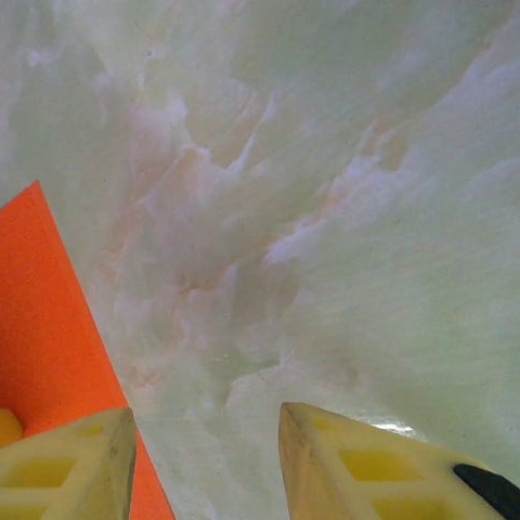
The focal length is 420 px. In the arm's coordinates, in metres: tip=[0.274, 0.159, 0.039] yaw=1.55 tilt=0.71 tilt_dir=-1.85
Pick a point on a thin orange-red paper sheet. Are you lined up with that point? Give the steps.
Thin orange-red paper sheet: at (24, 336)
Going straight down, the gripper lands at: (272, 373)
Gap right in the image ≈ -0.121 m
Gap up in the image ≈ -0.020 m, after correcting for the viewing angle (in raw pixels, the point is above the landing spot)
Image right, in the arm's axes = (cos(yaw), sin(yaw)) = (cos(1.55), sin(1.55)) = (0.021, 1.000)
Image up, in the arm's axes = (-sin(yaw), cos(yaw)) = (-1.000, 0.021)
Move = gap right × image right + gap up × image up = -0.121 × (0.021, 1.000) + (-0.020) × (-1.000, 0.021) = (0.017, -0.121) m
Goal = tip + move = (0.274, 0.159) + (0.017, -0.121) = (0.291, 0.038) m
Distance to move = √(0.017² + (-0.121)²) = 0.122 m
Lined up (within 0.02 m)? 0.122 ≥ 0.02, so no
